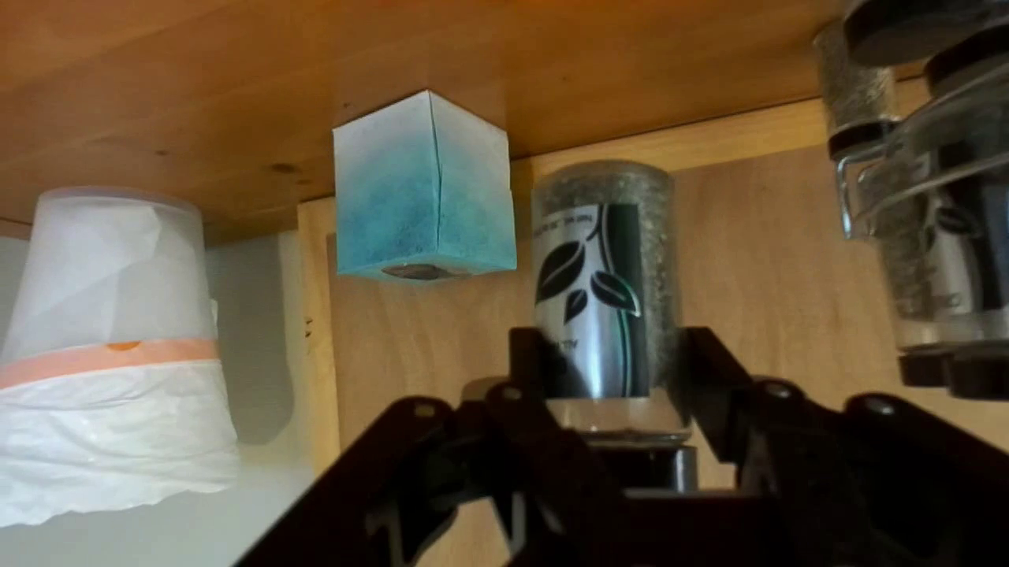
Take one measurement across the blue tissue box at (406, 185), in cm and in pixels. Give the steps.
True size ≈ 15.1 cm
Opposite edges: (335, 188), (510, 183)
Size in pixels = √((510 - 335)² + (188 - 183)²) = 175 px
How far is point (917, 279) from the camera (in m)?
0.294
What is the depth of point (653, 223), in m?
0.156
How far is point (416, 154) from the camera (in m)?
0.438
